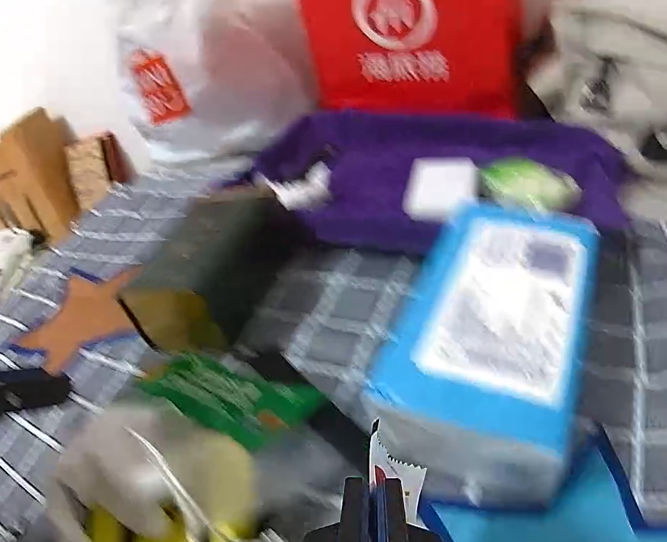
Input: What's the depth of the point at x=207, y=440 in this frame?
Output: 0.201 m
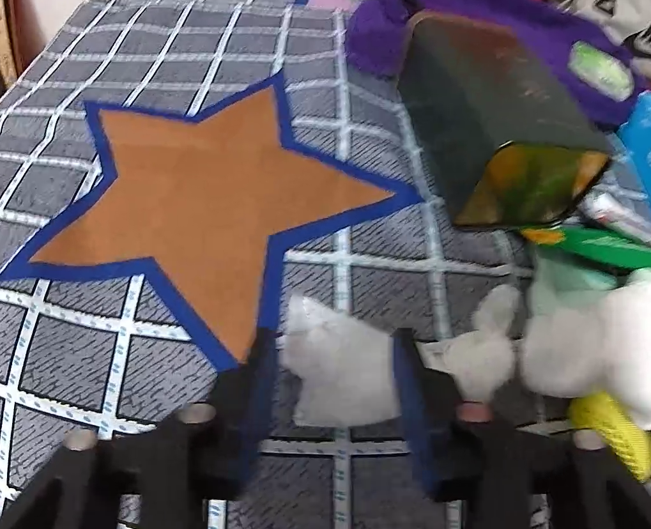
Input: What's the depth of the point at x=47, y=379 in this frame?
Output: 0.120 m
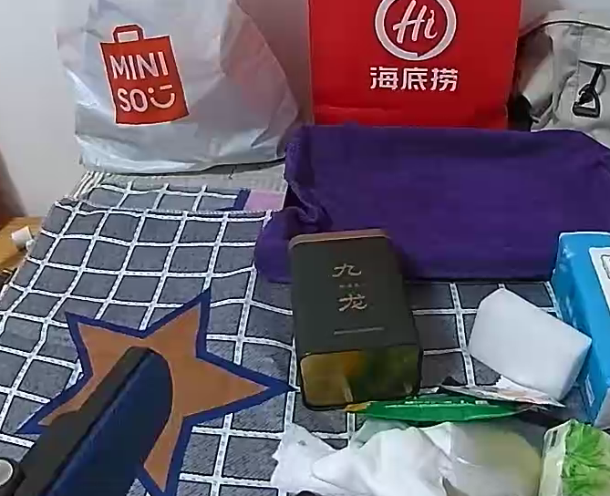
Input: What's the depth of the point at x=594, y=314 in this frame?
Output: 0.353 m
